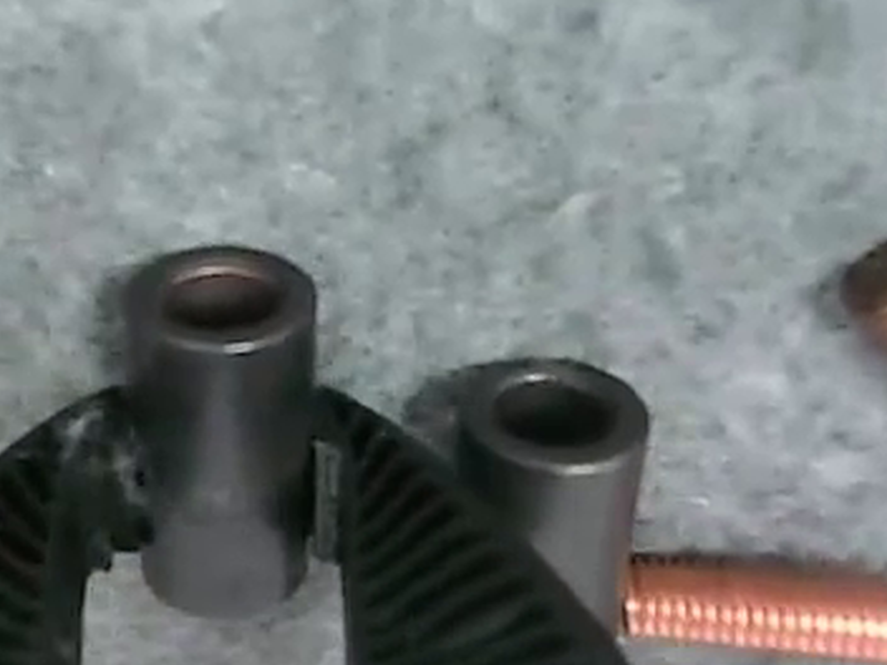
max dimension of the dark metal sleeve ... 0.04 m
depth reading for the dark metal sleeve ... 0.10 m
